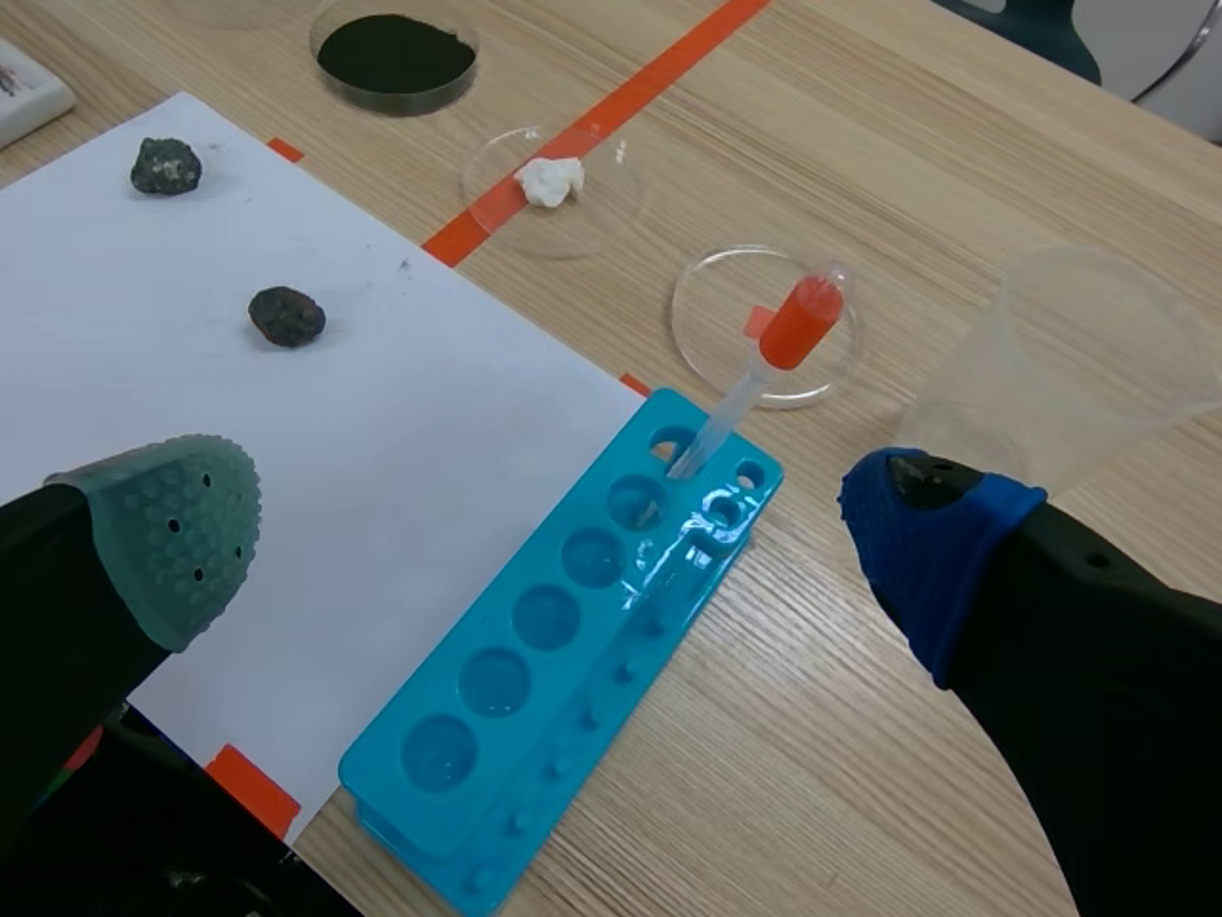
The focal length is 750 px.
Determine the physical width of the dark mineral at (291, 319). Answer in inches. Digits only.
1.1
